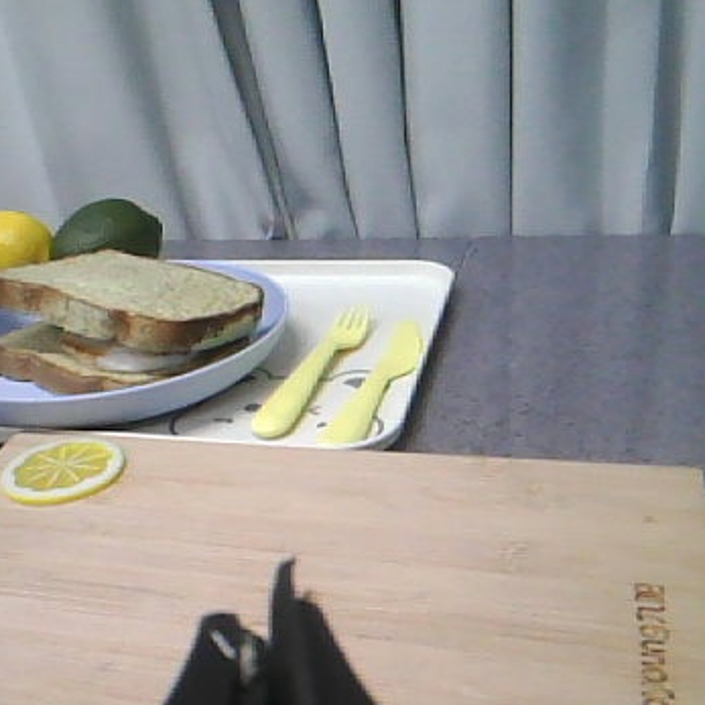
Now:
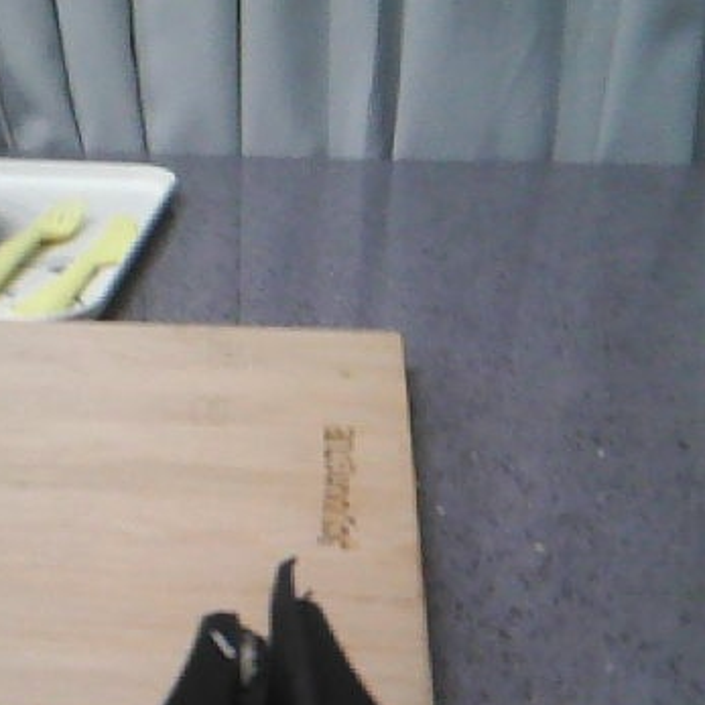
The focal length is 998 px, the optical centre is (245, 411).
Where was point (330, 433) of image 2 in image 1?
[640, 590]
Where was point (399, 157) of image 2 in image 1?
[679, 231]
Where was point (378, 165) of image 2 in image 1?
[658, 242]
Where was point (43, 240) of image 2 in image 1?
[337, 350]
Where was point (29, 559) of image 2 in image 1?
out of view
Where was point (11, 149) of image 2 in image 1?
[292, 240]
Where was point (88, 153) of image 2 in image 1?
[364, 241]
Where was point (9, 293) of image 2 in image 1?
[313, 411]
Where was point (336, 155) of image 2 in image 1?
[611, 231]
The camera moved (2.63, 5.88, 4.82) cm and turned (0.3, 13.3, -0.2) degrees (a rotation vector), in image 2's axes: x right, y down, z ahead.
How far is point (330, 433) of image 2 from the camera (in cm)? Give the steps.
In image 1: (640, 590)
Lens distortion: small
Without the rotation = (640, 590) rotated by (-0.3, -13.3, 0.2) degrees = (390, 585)
Shift in y = 585 − 433 = 152 px
Pixels from centre = 585 − 411 = 174 px
Depth = (focal length × move down − pixels from centre × move ahead) / shift = (998 × 5.88 − 174 × 4.82) / 152 = (5868.24 − 838.68) / 152 = 5029.56 / 152 = 33.1 cm
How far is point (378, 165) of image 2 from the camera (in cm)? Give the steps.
In image 1: (658, 242)
Lens distortion: small
Without the rotation = (658, 242) rotated by (-0.3, -13.3, 0.2) degrees = (407, 259)
Shift in y = 259 − 165 = 94 px
Pixels from centre = 259 − 411 = -152 px
Depth = (focal length × move down − pixels from centre × move ahead) / shift = (998 × 5.88 − (-152) × 4.82) / 94 = (5868.24 − (-732.64)) / 94 = 6600.88 / 94 = 70.2 cm
